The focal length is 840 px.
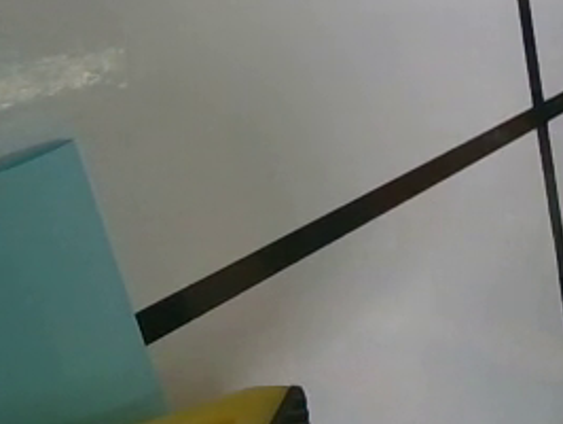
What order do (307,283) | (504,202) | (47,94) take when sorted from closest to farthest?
(47,94)
(307,283)
(504,202)

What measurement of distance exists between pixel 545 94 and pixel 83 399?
0.320 feet

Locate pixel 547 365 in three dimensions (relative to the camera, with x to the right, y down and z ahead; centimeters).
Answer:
(5.0, 2.9, 15.5)

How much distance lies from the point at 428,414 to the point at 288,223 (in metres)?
0.043

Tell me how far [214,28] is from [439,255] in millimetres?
53

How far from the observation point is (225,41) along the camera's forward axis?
0.330 ft

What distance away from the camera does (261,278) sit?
0.352ft

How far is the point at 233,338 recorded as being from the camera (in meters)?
0.105

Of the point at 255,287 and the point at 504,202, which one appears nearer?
the point at 255,287

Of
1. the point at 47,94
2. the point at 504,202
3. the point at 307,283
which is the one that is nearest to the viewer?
the point at 47,94

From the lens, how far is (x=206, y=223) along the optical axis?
101 mm

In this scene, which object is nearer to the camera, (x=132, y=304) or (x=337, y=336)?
(x=132, y=304)

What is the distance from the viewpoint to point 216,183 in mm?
101

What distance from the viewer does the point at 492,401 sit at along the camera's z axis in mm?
144

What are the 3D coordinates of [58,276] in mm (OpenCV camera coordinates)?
(-22, 6, 89)

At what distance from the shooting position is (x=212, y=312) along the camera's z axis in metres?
0.103

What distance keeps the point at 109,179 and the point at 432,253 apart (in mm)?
57

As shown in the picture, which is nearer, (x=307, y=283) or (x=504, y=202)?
(x=307, y=283)

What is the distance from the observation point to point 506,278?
0.144 meters

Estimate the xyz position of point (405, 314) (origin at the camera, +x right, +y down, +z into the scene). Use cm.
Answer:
(1.9, 1.5, 12.6)

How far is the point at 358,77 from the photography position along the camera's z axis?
116 millimetres

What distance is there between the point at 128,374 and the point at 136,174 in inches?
0.83

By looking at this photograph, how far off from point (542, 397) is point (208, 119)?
9.1 centimetres
